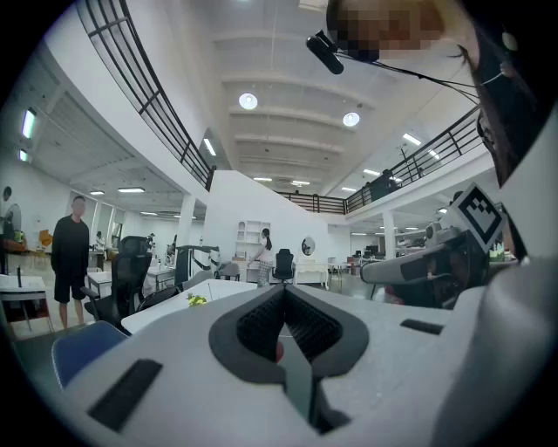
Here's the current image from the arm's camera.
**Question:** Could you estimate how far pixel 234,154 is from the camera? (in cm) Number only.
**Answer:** 580.4

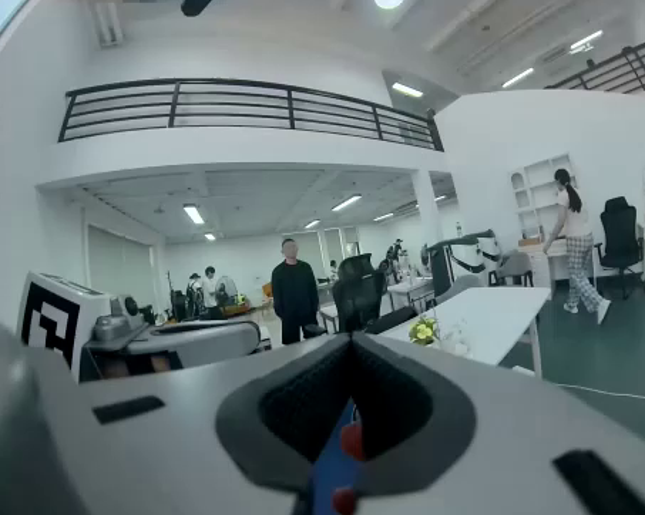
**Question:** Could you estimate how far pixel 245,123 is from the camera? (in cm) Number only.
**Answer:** 232.1

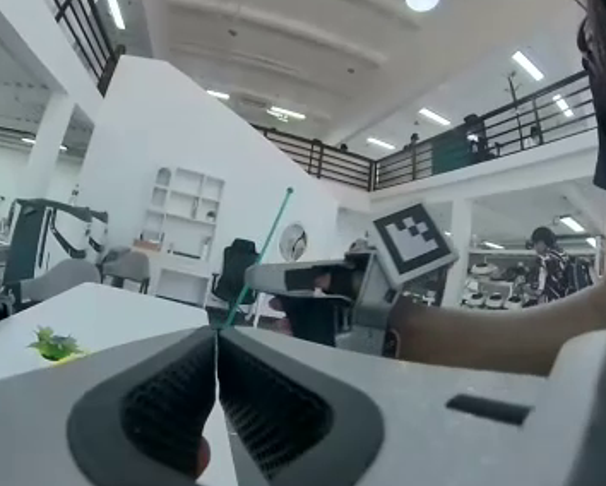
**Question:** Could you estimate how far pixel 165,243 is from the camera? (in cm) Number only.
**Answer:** 289.6

